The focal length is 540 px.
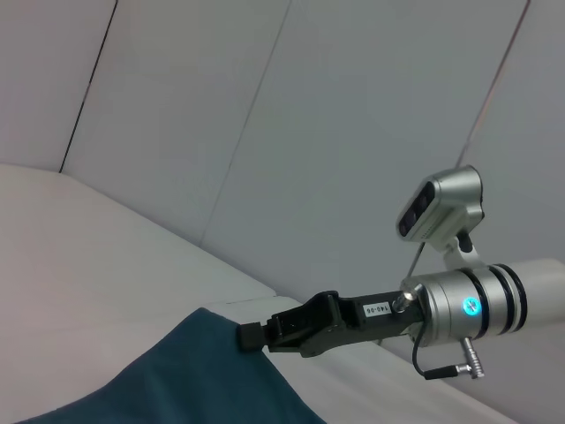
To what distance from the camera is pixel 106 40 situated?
1.14 metres

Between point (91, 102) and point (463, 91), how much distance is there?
0.76 meters

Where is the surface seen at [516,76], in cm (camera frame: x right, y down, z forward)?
(34.1, -19.9, 77.5)

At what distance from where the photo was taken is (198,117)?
1.04m

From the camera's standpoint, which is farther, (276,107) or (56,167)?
(56,167)

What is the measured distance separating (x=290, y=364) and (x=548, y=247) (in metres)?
0.40

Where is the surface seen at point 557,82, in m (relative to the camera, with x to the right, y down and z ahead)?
(0.387, -0.184, 0.750)

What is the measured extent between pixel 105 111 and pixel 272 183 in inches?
16.79

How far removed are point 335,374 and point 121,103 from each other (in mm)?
738

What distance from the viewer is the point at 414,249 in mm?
841

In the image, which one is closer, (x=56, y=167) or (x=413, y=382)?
(x=413, y=382)

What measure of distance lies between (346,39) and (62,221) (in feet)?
1.79

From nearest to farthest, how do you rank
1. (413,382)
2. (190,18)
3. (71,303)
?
(71,303) < (413,382) < (190,18)

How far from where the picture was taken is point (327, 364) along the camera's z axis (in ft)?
2.26

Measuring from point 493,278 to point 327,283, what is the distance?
1.502ft

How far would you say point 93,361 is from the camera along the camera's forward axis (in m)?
0.48

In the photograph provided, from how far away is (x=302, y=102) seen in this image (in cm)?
93.5

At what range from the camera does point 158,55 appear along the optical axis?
1.08 meters

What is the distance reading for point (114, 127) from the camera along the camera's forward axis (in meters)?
1.13

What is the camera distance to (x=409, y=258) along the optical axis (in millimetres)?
844

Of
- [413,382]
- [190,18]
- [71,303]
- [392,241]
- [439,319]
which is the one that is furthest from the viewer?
[190,18]

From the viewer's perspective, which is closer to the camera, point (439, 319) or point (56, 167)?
point (439, 319)

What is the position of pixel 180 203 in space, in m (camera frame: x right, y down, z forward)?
(-0.187, -0.023, 1.047)
